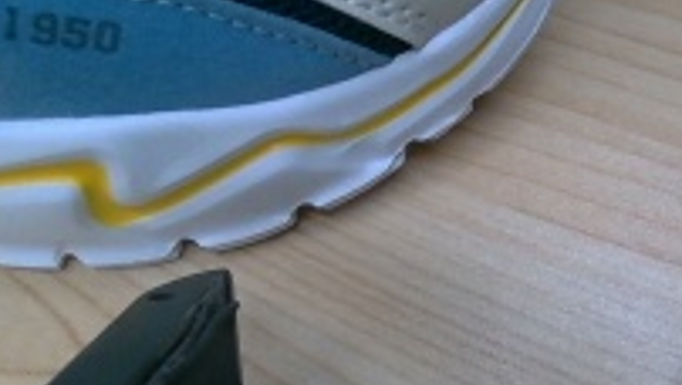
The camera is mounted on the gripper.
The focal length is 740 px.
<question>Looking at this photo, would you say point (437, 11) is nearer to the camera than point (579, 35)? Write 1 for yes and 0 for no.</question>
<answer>1</answer>
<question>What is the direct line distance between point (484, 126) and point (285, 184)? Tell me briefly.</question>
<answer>The direct distance between point (484, 126) and point (285, 184) works out to 3.9cm.</answer>
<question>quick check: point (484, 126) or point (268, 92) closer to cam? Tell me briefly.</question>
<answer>Out of point (484, 126) and point (268, 92), closest to the camera is point (268, 92).</answer>
